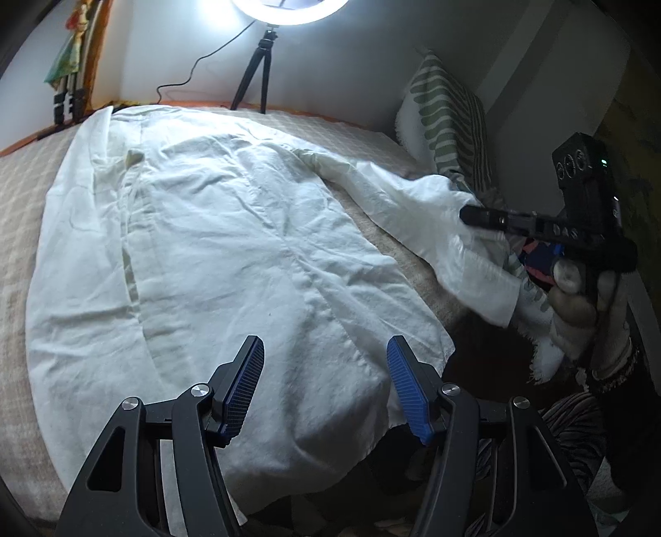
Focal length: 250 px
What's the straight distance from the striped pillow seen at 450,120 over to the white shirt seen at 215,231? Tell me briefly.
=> roughly 76.2 centimetres
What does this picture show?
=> A white long-sleeved garment is spread out on a bed, with black gripper jaws in front, a gloved hand holding a black device at the right, and a lit ring light behind.
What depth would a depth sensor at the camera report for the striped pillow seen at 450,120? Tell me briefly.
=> About 60.2 centimetres.
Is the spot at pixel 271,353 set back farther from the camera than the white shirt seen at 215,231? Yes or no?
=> no
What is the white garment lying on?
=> A bed with a checked cover
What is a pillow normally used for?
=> It is used to support the head while resting or sleeping.
